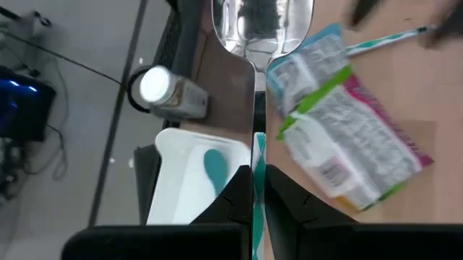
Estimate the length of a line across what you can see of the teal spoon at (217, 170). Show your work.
Physical span: about 3.2 cm
Endpoints: (208, 174), (227, 166)
Span in the image = sqrt((227 - 208)^2 + (174 - 166)^2) = 21 px
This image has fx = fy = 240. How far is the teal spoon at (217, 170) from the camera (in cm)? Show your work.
Distance = focal length * physical span / span in the image = 240 * 3.2 / 21 = 36.6 cm
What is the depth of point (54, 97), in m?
2.01
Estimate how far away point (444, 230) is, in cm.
3.4
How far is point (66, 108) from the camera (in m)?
1.93
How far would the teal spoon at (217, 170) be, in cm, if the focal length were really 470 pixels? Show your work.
Distance = focal length * physical span / span in the image = 470 * 3.2 / 21 = 71.6 cm
